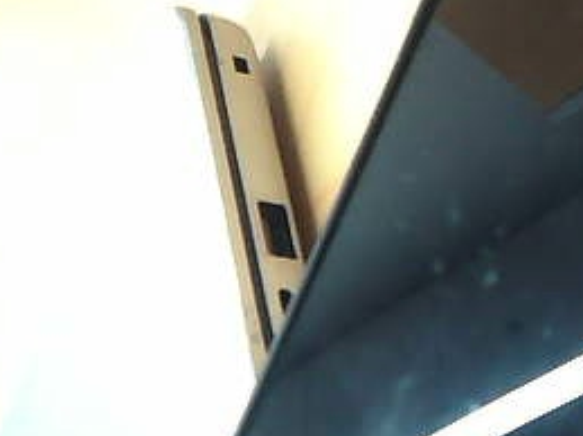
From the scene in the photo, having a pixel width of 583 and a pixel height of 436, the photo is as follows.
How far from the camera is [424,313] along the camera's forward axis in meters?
0.120

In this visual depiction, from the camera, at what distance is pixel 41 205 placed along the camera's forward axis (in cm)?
39.9

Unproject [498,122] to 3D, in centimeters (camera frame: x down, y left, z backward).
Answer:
(-1.1, -2.4, -11.8)

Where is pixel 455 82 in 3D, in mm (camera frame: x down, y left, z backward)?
(-17, -20, -127)

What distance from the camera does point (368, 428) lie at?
12.3cm

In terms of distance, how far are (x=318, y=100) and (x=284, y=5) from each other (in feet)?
0.093

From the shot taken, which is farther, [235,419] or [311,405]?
[235,419]

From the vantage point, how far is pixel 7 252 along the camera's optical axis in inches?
17.85

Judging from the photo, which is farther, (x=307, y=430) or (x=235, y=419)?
(x=235, y=419)

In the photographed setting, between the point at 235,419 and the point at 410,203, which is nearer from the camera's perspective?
the point at 410,203

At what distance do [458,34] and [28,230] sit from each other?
1.031ft

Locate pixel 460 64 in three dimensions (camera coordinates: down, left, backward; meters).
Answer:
(-0.019, -0.021, -0.127)

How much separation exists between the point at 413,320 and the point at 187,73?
10.4 cm

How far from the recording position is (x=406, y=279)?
125mm

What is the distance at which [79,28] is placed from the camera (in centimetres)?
36.8

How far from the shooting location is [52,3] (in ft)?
1.345

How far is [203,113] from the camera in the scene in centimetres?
20.1

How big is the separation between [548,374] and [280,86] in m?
0.122

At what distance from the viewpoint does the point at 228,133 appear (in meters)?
0.202

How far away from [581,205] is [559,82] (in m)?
0.016

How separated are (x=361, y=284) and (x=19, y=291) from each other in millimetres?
309
